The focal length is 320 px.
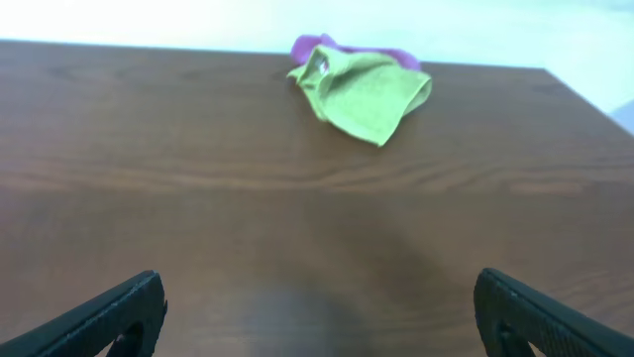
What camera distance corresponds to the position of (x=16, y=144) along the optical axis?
35.7 cm

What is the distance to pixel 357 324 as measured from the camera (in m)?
0.248

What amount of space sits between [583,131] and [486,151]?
0.643ft

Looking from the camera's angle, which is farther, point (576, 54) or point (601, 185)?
point (576, 54)

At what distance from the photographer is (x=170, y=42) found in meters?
0.585

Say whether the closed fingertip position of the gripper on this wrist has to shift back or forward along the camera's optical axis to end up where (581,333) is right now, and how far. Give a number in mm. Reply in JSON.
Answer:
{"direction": "back", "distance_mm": 36}

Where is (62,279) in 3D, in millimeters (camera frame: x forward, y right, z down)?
(253, -199, 81)

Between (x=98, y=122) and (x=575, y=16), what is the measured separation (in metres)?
0.806

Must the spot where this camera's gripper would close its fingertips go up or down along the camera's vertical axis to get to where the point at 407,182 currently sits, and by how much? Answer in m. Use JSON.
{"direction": "up", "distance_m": 0.028}

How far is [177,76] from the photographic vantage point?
495mm

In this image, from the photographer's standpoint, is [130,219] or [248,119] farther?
[248,119]

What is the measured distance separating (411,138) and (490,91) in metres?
0.233

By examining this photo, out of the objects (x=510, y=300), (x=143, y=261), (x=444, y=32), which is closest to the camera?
(x=510, y=300)

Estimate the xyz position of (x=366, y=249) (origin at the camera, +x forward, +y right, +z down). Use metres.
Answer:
(0.299, 0.048, 0.067)

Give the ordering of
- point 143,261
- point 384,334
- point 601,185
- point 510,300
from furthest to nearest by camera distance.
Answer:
point 601,185, point 143,261, point 384,334, point 510,300

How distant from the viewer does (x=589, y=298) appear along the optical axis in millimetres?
281

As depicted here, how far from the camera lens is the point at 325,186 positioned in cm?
35.2

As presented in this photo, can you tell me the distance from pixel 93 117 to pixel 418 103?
1.440 ft

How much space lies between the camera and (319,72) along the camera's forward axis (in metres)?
0.462

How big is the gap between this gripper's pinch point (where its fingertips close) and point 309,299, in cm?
17.7

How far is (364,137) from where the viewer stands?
0.402 metres

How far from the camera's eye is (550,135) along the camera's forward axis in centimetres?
46.9

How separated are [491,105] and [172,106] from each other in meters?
0.488

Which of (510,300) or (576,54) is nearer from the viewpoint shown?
(510,300)

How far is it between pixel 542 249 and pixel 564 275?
0.029 m

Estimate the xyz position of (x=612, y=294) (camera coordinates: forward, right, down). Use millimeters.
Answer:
(287, 269, 105)

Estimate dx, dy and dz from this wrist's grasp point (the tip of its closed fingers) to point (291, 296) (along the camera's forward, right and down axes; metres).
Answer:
(0.165, -0.018, 0.061)
